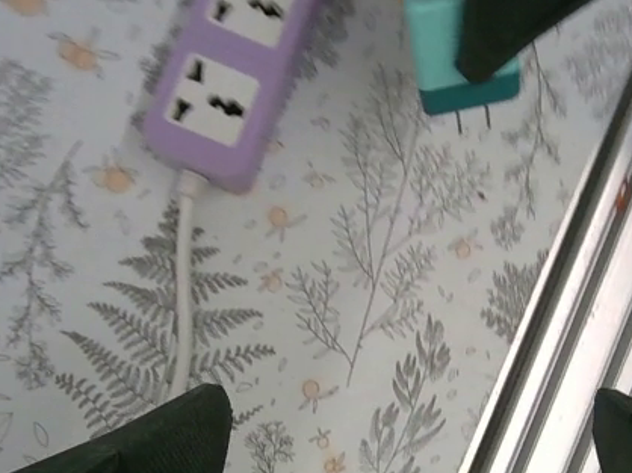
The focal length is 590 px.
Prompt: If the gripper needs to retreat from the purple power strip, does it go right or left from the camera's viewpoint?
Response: right

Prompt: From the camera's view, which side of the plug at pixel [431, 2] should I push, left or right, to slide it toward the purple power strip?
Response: right

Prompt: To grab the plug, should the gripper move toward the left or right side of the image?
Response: right

